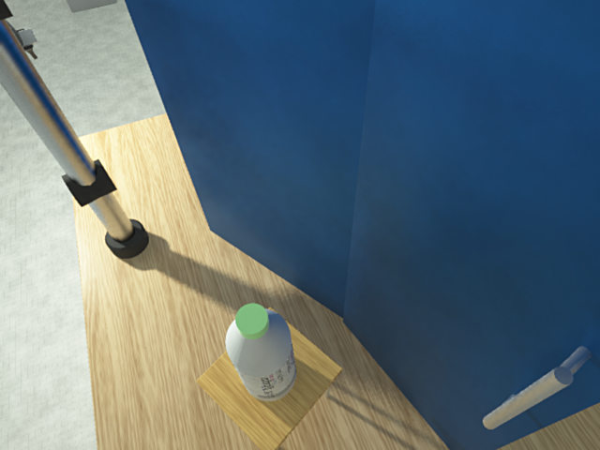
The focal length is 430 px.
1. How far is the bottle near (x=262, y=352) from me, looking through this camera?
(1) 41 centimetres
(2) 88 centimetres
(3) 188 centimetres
(1)
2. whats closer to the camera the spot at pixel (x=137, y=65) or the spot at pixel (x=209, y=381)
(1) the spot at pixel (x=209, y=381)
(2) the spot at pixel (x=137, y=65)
(1)
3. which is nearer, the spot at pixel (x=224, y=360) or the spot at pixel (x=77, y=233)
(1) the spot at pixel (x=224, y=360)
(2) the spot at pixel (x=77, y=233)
(1)
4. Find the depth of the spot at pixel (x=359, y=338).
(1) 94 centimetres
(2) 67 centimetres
(2)
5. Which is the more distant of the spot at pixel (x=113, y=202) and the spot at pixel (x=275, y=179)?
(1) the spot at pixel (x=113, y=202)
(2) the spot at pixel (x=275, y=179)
(1)
